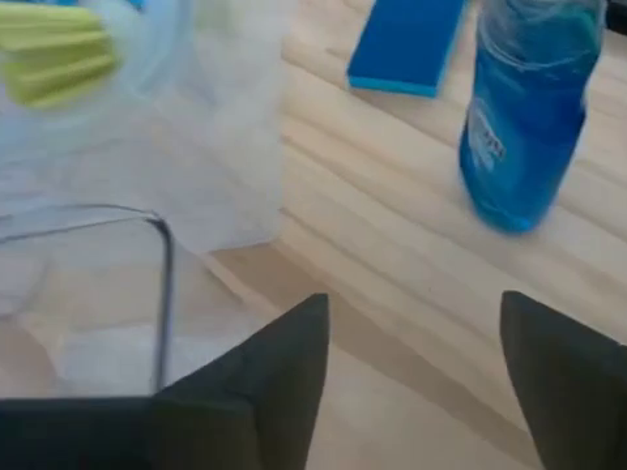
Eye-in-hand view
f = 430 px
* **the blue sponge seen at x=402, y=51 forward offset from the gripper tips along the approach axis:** 0.221 m
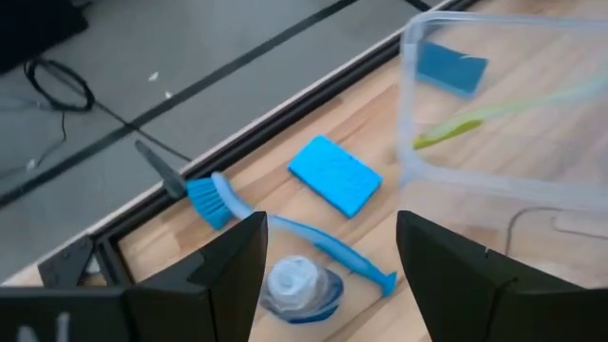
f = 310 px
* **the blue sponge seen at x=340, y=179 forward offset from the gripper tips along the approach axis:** 0.256 m
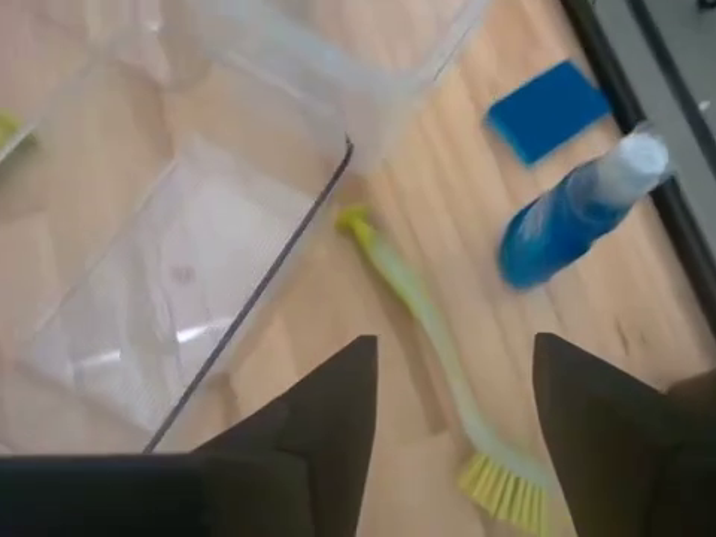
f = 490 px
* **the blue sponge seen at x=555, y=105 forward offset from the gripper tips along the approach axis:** 0.365 m
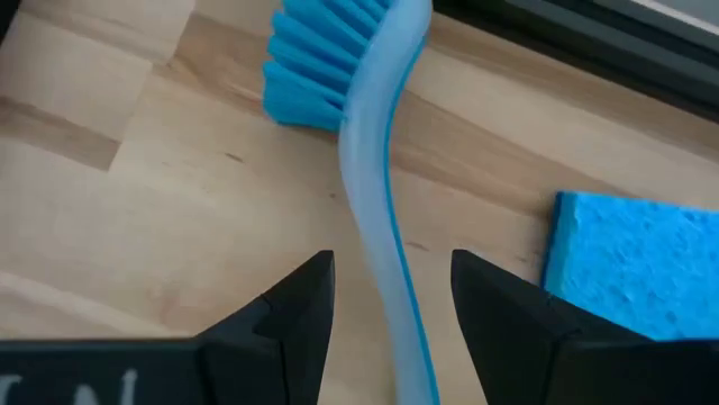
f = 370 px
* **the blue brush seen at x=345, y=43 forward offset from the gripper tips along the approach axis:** 0.031 m
